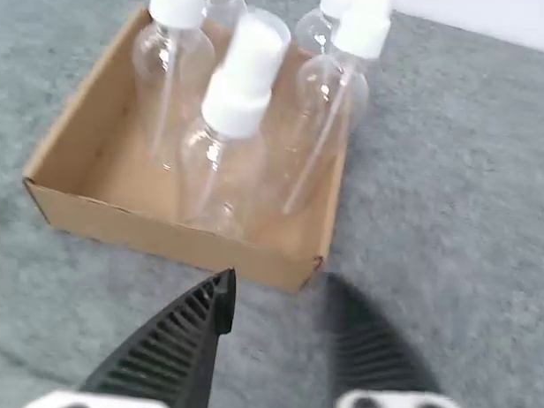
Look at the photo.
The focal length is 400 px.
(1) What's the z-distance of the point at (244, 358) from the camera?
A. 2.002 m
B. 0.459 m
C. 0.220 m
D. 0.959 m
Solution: C.
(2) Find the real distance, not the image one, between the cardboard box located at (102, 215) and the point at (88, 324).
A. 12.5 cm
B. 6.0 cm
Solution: B.
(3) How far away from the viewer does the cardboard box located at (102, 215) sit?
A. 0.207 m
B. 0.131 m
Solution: A.
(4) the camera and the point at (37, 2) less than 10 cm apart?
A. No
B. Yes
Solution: A.
